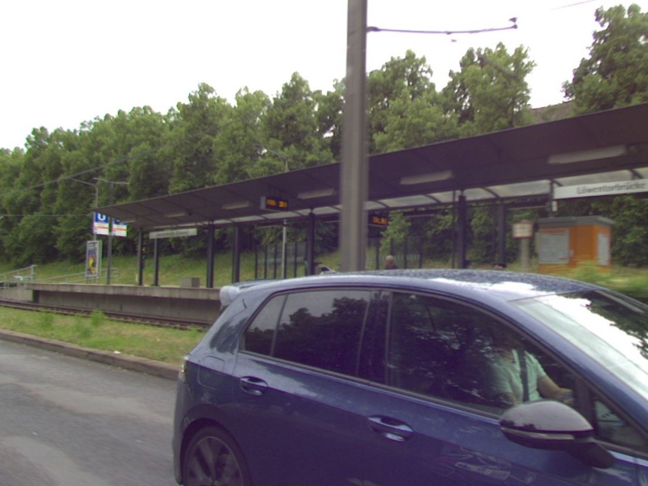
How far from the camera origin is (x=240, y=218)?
22.4m

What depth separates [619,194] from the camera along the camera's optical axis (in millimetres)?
13551

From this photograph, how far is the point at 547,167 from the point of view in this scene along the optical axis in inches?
508

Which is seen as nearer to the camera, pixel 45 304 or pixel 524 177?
pixel 524 177

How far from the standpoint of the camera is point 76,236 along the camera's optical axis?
237 ft

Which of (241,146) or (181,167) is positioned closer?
(241,146)

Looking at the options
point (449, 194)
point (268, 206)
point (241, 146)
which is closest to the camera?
point (449, 194)

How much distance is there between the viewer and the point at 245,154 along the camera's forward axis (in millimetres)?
54604

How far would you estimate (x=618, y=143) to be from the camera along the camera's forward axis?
11331mm

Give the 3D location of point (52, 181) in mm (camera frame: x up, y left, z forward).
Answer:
(7588, 34459, 78997)

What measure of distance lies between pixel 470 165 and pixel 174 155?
162 ft

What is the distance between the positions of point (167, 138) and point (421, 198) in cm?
5247

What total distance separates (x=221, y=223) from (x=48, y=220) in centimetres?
6319

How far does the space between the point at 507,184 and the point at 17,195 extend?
82.0m

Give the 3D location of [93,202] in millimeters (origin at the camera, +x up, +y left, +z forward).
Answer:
(4507, 26499, 71173)

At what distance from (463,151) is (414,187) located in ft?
7.14

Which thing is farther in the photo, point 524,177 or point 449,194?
point 449,194

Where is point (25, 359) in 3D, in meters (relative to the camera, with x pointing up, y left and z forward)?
(-1.94, 5.06, 10.50)

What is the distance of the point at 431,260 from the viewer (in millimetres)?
40744

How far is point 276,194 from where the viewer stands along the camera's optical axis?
1886cm

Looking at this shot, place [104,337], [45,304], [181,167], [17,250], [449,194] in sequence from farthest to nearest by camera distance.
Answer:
[17,250]
[181,167]
[45,304]
[449,194]
[104,337]

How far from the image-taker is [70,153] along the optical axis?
79966 mm

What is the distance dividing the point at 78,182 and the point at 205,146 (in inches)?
943
